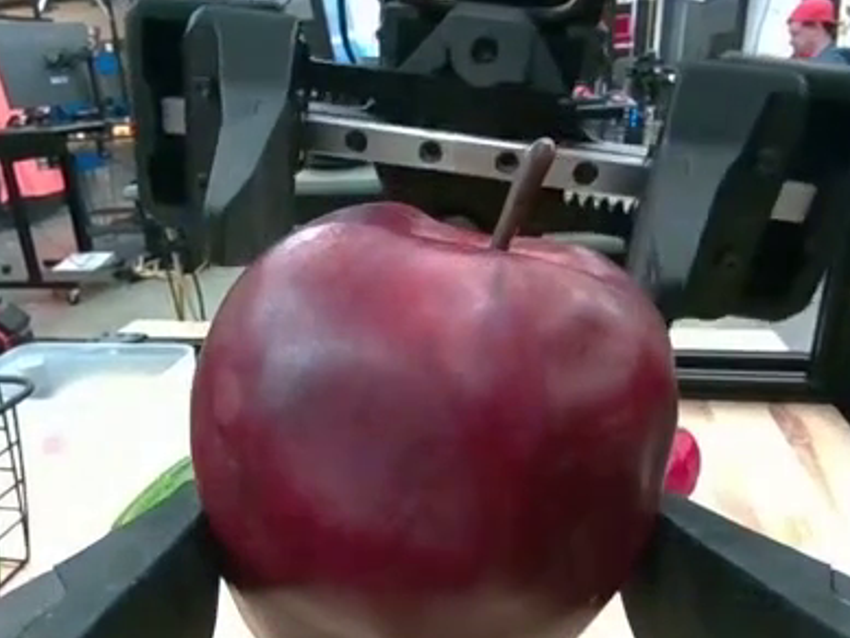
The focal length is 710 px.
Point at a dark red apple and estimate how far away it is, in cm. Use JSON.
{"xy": [433, 422], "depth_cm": 7.6}
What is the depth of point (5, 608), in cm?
6.7
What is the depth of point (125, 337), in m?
0.81
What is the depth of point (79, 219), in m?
4.64
